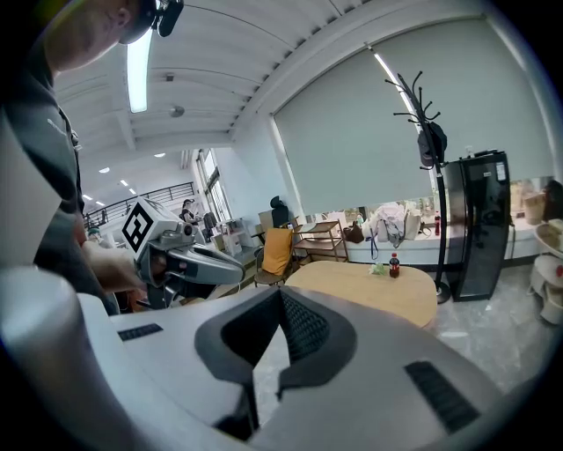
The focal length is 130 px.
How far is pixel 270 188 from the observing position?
2.28m

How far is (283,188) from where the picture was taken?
2.08 meters

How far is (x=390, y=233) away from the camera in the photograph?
1.15 m

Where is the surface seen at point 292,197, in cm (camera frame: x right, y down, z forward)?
(15.6, -39.3, 208.4)

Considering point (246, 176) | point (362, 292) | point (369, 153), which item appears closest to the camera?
point (362, 292)

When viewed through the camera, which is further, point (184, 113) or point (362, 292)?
point (184, 113)

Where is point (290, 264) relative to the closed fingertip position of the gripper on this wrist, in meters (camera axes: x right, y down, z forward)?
(0.094, 0.401, 1.287)

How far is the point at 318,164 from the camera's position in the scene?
1.76 meters

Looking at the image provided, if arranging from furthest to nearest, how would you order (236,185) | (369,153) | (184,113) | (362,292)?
(236,185), (184,113), (369,153), (362,292)

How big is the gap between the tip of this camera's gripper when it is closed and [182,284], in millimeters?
176

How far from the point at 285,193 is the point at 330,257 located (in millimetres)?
1182

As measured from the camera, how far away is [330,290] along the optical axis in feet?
2.59

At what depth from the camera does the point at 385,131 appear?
102.7cm

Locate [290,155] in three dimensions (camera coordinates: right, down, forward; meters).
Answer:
(0.131, -1.092, 2.031)

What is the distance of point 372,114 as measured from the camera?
104.5 centimetres

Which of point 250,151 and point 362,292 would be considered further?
point 250,151

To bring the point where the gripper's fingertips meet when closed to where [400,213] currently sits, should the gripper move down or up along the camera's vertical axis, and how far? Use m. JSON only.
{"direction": "up", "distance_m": 0.149}

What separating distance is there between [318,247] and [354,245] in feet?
1.53

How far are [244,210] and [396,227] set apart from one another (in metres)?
2.98

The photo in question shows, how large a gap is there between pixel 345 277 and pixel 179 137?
3228 millimetres

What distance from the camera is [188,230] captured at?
20.6cm

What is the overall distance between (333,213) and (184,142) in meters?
3.05

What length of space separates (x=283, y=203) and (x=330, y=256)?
3.622 ft

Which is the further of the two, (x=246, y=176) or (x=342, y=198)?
(x=246, y=176)

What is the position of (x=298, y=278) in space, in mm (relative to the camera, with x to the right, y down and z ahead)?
(131, 460, 1036)

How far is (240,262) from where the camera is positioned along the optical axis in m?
2.42

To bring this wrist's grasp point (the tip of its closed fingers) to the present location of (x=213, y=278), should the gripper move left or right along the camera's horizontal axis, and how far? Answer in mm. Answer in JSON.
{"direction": "left", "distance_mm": 89}
